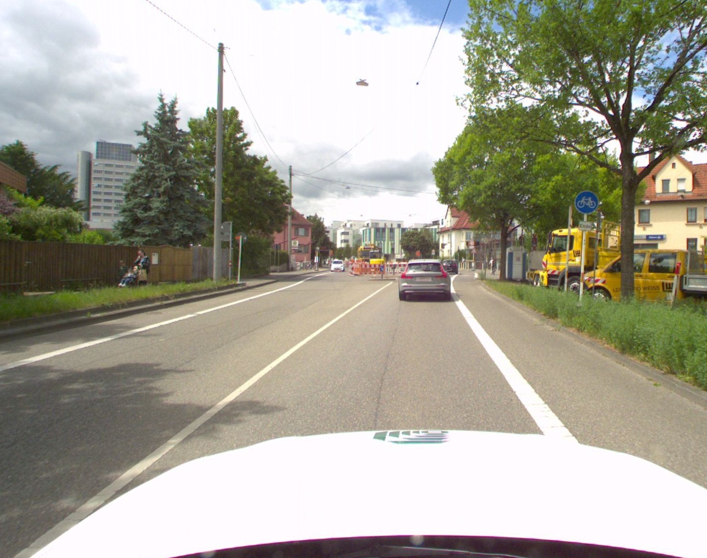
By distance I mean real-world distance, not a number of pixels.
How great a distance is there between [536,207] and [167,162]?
22244mm

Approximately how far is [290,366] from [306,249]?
7429 centimetres

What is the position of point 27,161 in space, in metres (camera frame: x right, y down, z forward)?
(-22.38, -8.10, 34.43)

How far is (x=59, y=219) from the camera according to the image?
2418 cm

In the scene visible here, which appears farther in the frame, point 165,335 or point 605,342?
point 165,335

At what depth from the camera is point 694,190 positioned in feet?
132

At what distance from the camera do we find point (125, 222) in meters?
26.9

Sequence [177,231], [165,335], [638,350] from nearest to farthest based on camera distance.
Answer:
1. [638,350]
2. [165,335]
3. [177,231]

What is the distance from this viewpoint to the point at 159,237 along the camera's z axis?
26827 mm

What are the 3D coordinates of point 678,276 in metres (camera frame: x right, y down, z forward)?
(8.12, -0.05, 10.67)

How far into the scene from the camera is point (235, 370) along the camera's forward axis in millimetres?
6683

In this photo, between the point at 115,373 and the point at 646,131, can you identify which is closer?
the point at 115,373

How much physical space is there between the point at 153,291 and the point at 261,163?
958 inches

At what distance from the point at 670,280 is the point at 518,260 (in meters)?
17.0

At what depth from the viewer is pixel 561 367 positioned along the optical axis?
605 centimetres

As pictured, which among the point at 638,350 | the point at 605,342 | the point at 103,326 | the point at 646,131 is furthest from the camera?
the point at 103,326

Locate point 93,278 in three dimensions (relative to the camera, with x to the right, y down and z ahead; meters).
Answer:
(-9.40, -0.07, 18.14)

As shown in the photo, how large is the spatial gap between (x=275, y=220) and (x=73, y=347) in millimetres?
29926

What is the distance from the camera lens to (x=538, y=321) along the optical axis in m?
10.3

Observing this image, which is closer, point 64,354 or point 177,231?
point 64,354

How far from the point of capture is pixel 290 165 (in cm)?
5310

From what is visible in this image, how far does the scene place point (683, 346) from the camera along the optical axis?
16.7 feet

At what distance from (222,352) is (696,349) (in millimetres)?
6775
